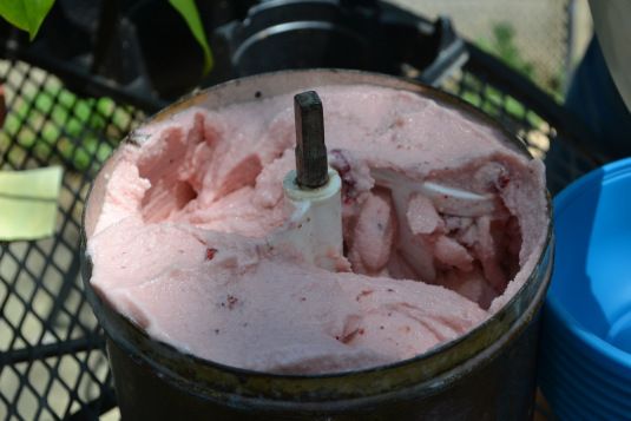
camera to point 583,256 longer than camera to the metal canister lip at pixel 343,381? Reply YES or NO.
YES
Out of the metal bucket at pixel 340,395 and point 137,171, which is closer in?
the metal bucket at pixel 340,395
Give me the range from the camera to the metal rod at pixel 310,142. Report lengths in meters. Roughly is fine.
0.53 meters
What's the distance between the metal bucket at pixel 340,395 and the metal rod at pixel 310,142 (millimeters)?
107 millimeters
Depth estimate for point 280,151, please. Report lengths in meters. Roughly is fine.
0.59 meters
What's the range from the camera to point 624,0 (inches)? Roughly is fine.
23 inches
